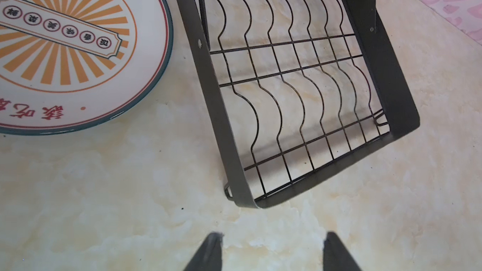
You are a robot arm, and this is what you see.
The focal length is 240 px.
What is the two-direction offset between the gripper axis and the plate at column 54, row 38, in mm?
The sideways and vertical offset from the gripper's axis to the plate at column 54, row 38 is 203 millimetres left and 42 millimetres up.
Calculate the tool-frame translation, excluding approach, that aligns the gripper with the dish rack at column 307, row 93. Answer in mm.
The alignment correction needed for the dish rack at column 307, row 93 in the gripper's frame is 50 millimetres right and 49 millimetres down.
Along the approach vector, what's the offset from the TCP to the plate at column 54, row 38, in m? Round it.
The forward distance from the fingertips along the gripper's pointing direction to the plate at column 54, row 38 is 0.17 metres.
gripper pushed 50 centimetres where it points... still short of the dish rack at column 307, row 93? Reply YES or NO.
NO
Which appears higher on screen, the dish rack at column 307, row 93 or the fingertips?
In the photo, the dish rack at column 307, row 93 appears higher than the fingertips.
